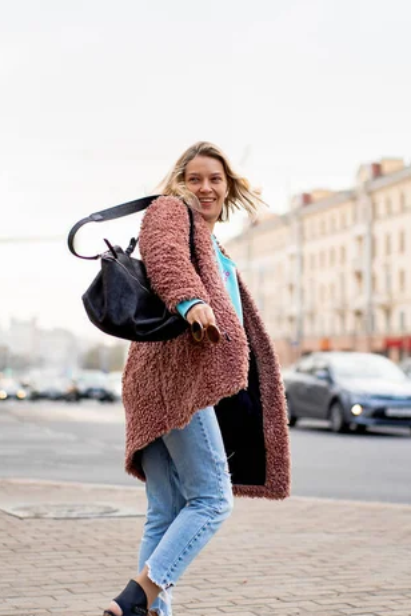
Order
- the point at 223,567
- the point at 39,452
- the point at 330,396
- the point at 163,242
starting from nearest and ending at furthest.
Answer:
the point at 163,242 < the point at 223,567 < the point at 39,452 < the point at 330,396

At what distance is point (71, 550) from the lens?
702cm

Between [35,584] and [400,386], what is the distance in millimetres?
16027

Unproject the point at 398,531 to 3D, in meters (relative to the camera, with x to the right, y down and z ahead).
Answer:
(1.25, 1.45, 8.11)

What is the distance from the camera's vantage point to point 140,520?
27.3 ft

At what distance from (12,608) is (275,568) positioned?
66.7 inches

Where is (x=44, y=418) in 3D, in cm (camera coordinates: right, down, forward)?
(-355, 243, 2756)

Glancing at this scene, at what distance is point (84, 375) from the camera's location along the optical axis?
61.4m

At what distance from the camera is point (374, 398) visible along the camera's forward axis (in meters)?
21.0

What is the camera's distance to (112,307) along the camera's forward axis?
394 centimetres

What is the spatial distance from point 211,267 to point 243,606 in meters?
1.96

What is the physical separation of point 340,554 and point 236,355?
10.8 ft

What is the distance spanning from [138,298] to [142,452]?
65 centimetres

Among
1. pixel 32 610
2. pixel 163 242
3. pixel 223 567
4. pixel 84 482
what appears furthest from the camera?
pixel 84 482

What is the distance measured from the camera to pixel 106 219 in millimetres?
4273

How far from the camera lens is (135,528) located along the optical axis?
7929mm

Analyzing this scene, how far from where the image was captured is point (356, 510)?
9250 millimetres

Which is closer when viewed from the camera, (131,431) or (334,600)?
(131,431)

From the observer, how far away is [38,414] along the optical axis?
3047cm

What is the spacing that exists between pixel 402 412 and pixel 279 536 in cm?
1338

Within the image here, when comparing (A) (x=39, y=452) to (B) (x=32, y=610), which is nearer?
(B) (x=32, y=610)

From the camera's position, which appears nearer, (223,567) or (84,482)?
(223,567)

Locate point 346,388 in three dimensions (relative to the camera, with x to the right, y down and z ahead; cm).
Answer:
(242, 138, 2143)
